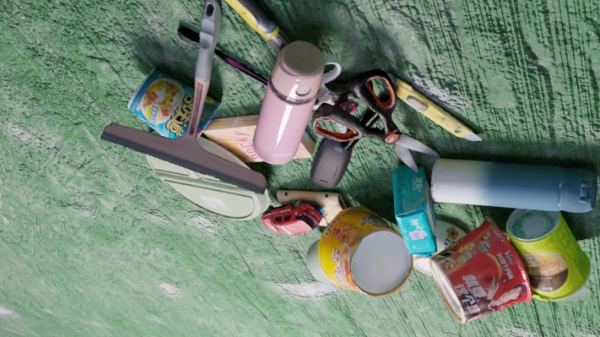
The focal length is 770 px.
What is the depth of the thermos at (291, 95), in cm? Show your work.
Edge pixels: (318, 48), (260, 157)
Physical span across the view ≈ 16.1 cm
Apparent span = √((318 − 260)² + (157 − 48)²) = 123 px
Distance from the camera = focal length × physical span / apparent span = 770 × 16.1 / 123 = 100.8 cm
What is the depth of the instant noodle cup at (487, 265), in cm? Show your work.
Edge pixels: (486, 220), (527, 301)
Physical span across the view ≈ 13.7 cm
Apparent span = √((527 − 486)² + (301 − 220)²) = 91 px
Distance from the camera = focal length × physical span / apparent span = 770 × 13.7 / 91 = 115.9 cm
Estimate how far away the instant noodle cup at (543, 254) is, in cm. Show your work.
Edge pixels: (522, 209), (561, 299)
Physical span across the view ≈ 14.5 cm
Apparent span = √((561 − 522)² + (299 − 209)²) = 98 px
Distance from the camera = focal length × physical span / apparent span = 770 × 14.5 / 98 = 113.9 cm
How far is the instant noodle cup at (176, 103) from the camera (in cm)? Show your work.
Edge pixels: (136, 90), (206, 127)
Physical span across the view ≈ 11.5 cm
Apparent span = √((206 − 136)² + (127 − 90)²) = 79 px
Distance from the camera = focal length × physical span / apparent span = 770 × 11.5 / 79 = 112.1 cm
